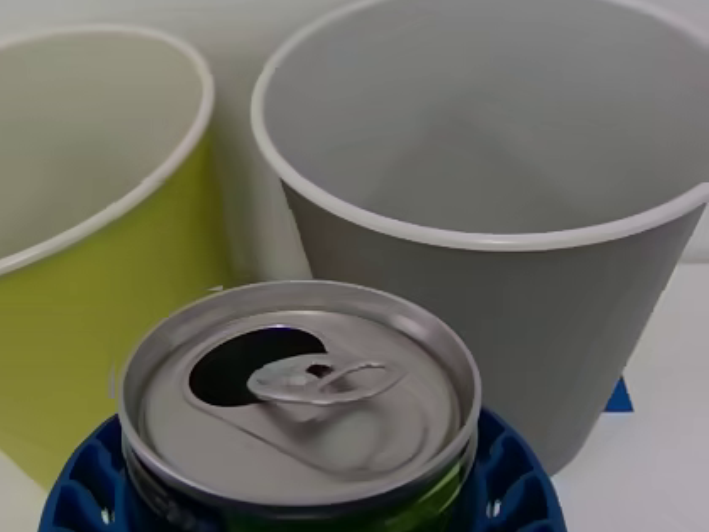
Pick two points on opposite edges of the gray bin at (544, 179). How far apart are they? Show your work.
Physical size ~ 19.5 cm
Opposite edges: (266, 69), (670, 273)
Apparent size = sqrt((670 - 266)**2 + (273 - 69)**2) = 453 px
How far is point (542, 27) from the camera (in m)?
0.357
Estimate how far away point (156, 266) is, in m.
0.286
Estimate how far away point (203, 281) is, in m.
0.330
